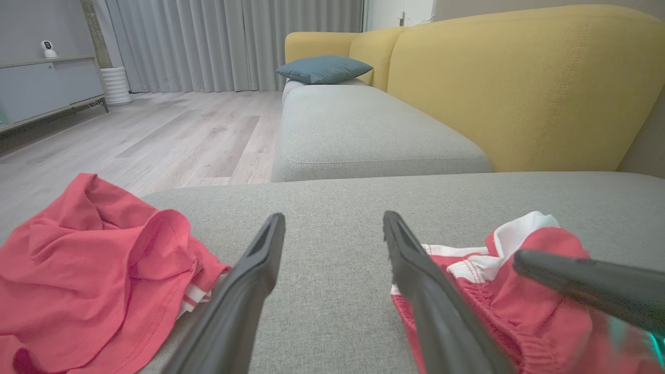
lens-to-pixel [455, 96] distance (mm): 848
more distant of pixel [480, 132] / pixel [513, 319]: pixel [480, 132]
camera depth of pixel [239, 343] (mm): 61
lens-to-pixel [383, 140] distance (mm): 643
depth reading for pixel [333, 236] (mm): 283
pixel [84, 346] camera range (mm): 172
